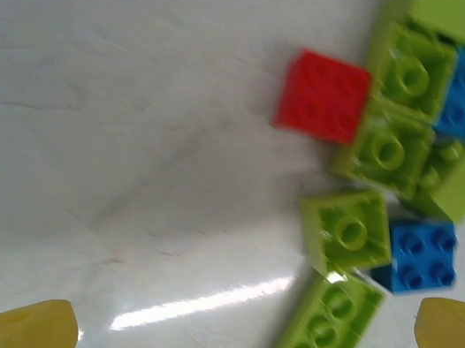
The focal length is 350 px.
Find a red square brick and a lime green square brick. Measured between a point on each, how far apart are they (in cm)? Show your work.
Red square brick: pixel (323, 95), depth ≈ 14.1 cm
Lime green square brick: pixel (411, 69), depth ≈ 14.6 cm
Gap in the image plane ≈ 4.1 cm
Depth gap = 14.6 − 14.1 = 0.5 cm
Total distance = √(gap in the image plane² + depth gap²) = √(4.1² + 0.5²) = 4.1 cm
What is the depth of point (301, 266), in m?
0.169
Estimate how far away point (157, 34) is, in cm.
14.6
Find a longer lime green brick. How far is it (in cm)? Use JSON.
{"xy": [323, 331], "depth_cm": 16.6}
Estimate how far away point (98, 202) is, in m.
0.149
